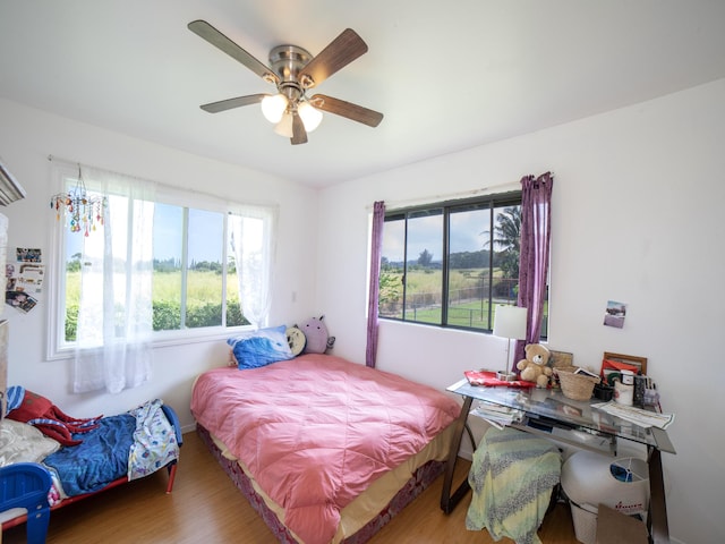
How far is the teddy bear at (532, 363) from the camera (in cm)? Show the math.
Endpoints: (536, 343), (536, 386)
Real span ≈ 29.4 cm
Span in pixels = 386 - 343 = 43 px
Focal length ≈ 300 px
Distance from the camera = focal length * real span / span in pixels = 300 * 29.4 / 43 = 205.1 cm
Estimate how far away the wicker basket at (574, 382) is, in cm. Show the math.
Endpoints: (558, 380), (600, 380)
Real span ≈ 25.1 cm
Span in pixels = 600 - 558 = 42 px
Distance from the camera = focal length * real span / span in pixels = 300 * 25.1 / 42 = 179.3 cm
